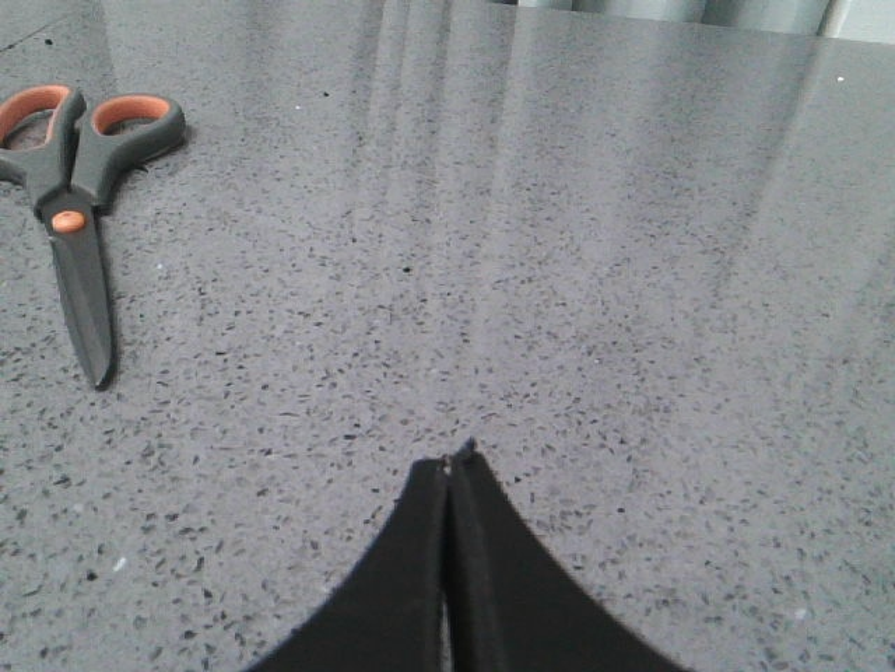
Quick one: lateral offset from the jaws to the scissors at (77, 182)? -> 13.6 centimetres left.
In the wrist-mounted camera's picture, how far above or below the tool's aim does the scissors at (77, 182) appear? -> 3.0 centimetres up.
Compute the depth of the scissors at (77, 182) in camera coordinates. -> Approximately 25.3 centimetres.
